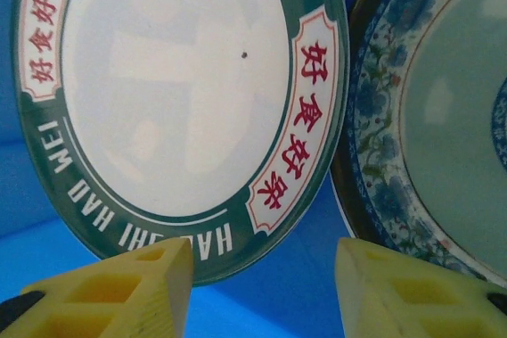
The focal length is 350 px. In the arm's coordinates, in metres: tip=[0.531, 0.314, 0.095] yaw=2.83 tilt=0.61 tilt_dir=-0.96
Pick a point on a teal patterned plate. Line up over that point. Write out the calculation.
Teal patterned plate: pixel (457, 113)
Going straight down, the gripper lands at: (305, 221)
Offset right in the image ~ 0.043 m
Offset up in the image ~ 0.037 m
Image right, in the arm's axes = (cos(yaw), sin(yaw)) = (cos(2.83), sin(2.83)) = (-0.952, 0.307)
Image up, in the arm's axes = (-sin(yaw), cos(yaw)) = (-0.307, -0.952)
Move = offset right * image right + offset up * image up = 0.043 * (-0.952, 0.307) + 0.037 * (-0.307, -0.952) = (-0.052, -0.022) m
Goal = tip + move = (0.531, 0.314) + (-0.052, -0.022) = (0.479, 0.292) m
Distance to move = sqrt((-0.052)**2 + (-0.022)**2) = 0.056 m
Lined up before moving (within 0.02 m)? 0.056 >= 0.02, so no
